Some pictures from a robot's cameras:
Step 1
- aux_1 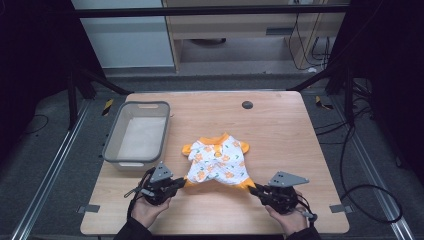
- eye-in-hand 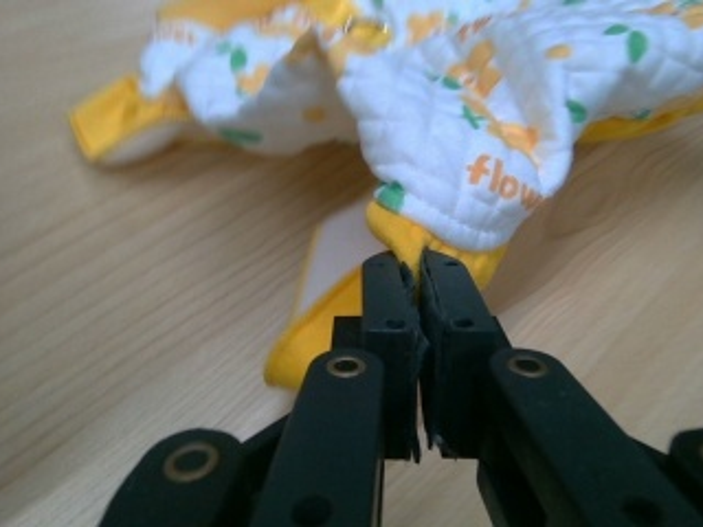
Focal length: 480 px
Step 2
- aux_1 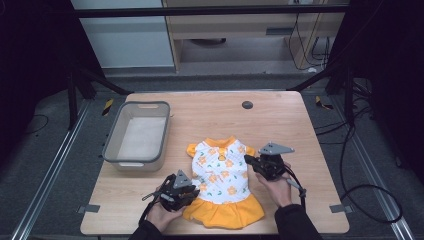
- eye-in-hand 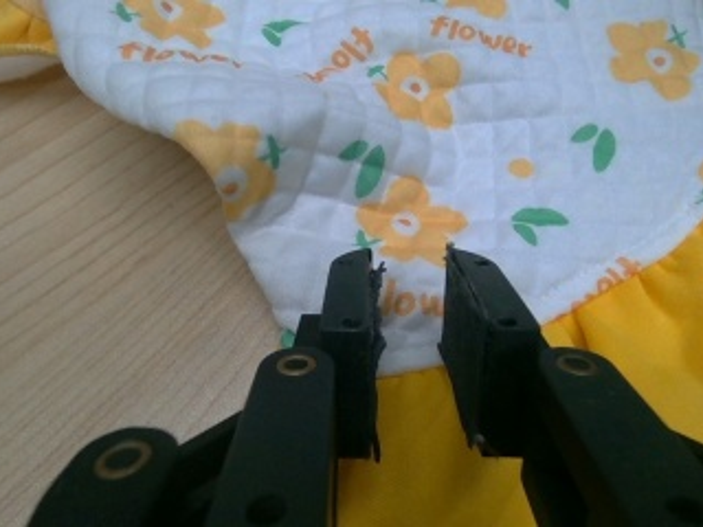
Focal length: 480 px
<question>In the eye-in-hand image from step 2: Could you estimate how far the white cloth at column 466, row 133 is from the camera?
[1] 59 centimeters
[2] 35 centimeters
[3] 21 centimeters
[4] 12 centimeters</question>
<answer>[4]</answer>
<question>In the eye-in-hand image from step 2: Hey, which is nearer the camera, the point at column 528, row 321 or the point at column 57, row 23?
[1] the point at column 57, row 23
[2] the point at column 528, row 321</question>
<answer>[2]</answer>
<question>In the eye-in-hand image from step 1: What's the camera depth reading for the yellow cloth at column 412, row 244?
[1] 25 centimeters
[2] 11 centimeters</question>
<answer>[2]</answer>
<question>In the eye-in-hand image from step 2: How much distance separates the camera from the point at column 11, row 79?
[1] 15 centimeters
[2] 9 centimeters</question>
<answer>[1]</answer>
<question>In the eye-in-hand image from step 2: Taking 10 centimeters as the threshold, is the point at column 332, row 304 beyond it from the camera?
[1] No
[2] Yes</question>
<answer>[1]</answer>
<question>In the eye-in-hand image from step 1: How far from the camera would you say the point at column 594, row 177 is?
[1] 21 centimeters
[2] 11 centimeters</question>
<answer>[1]</answer>
